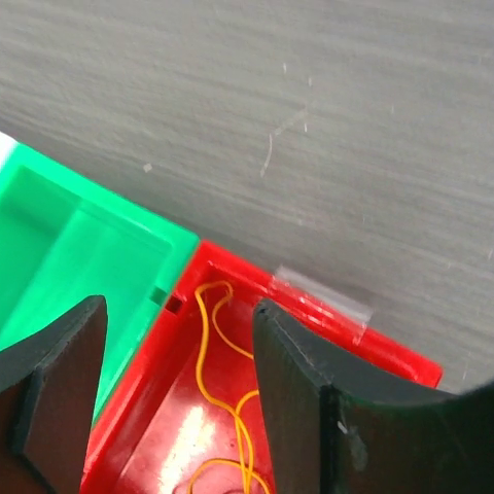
**Where does the green plastic bin at 58,242 sit, left or right, with respect to the gripper?**
left

**how far in front of the tool tip is the green plastic bin at 58,242, along the approach
Measure in cm.**
12

